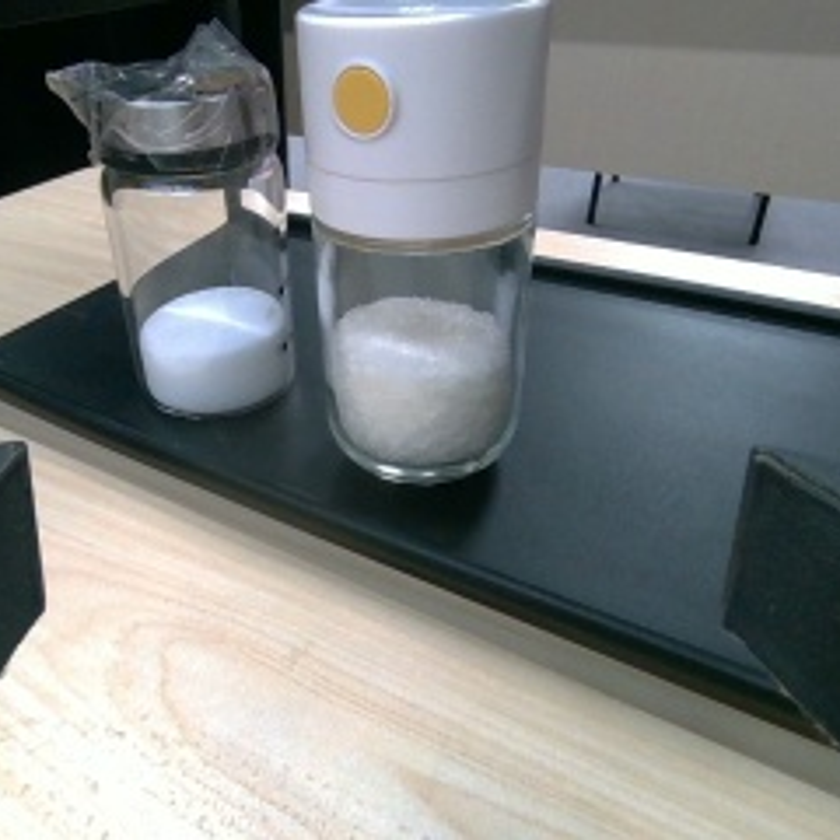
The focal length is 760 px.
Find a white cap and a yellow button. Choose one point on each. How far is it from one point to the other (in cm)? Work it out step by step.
White cap: at (421, 71), depth ≈ 16.0 cm
Yellow button: at (358, 89), depth ≈ 16.5 cm
Offset across the image ≈ 1.3 cm
Depth offset = 16.5 - 16.0 = 0.5 cm
Total distance = sqrt(offset across the image^2 + depth offset^2) = sqrt(1.3^2 + 0.5^2) = 1.4 cm
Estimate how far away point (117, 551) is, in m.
0.231
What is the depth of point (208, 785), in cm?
16.8
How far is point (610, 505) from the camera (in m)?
0.222
